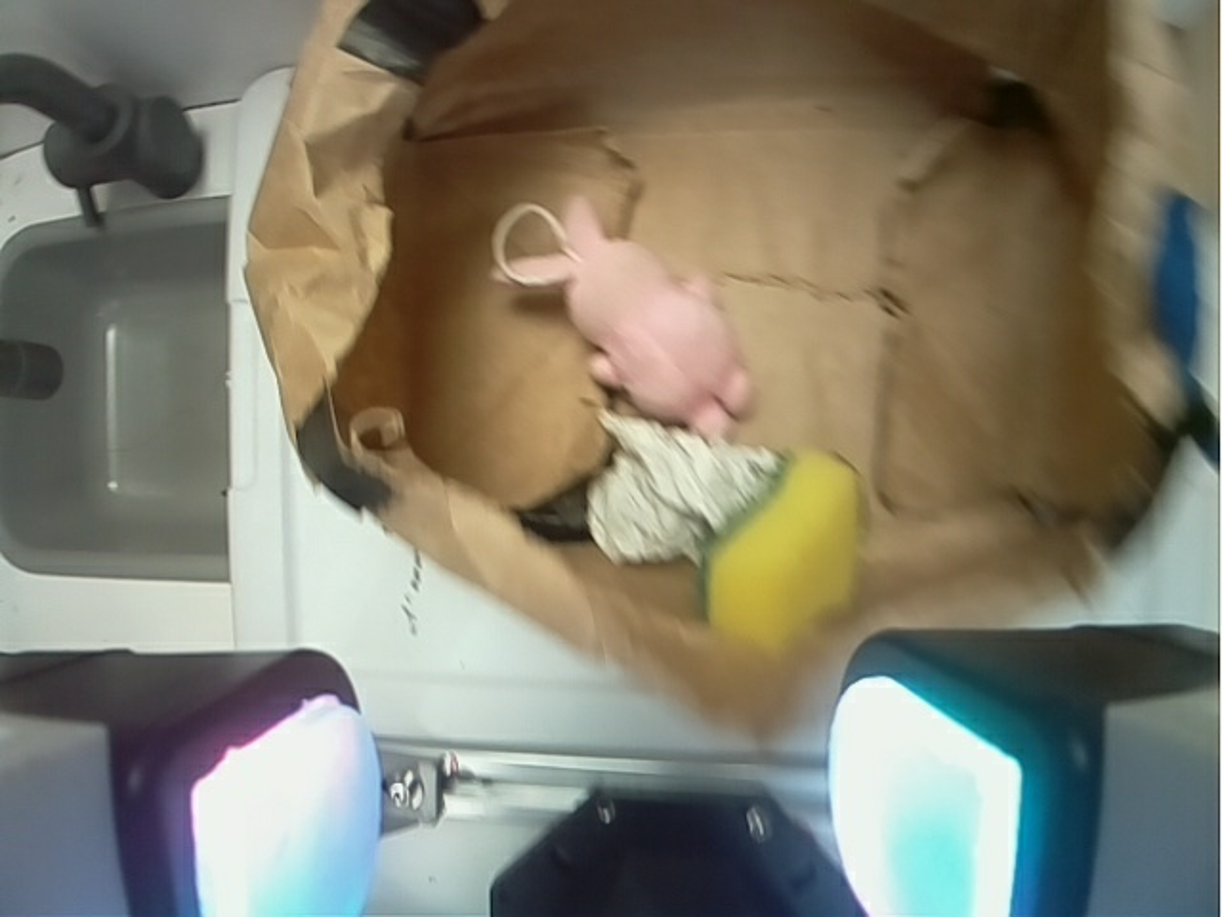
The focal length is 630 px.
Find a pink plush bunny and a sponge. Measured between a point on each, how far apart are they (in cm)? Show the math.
Pink plush bunny: pixel (655, 325), depth ≈ 20.9 cm
Sponge: pixel (778, 568), depth ≈ 17.3 cm
Difference in the image plane ≈ 8.0 cm
Depth difference = 20.9 - 17.3 = 3.6 cm
Total distance = sqrt(difference in the image plane^2 + depth difference^2) = sqrt(8.0^2 + 3.6^2) = 8.8 cm
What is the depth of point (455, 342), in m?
0.257
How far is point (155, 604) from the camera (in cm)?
31.0
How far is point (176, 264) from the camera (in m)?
0.334
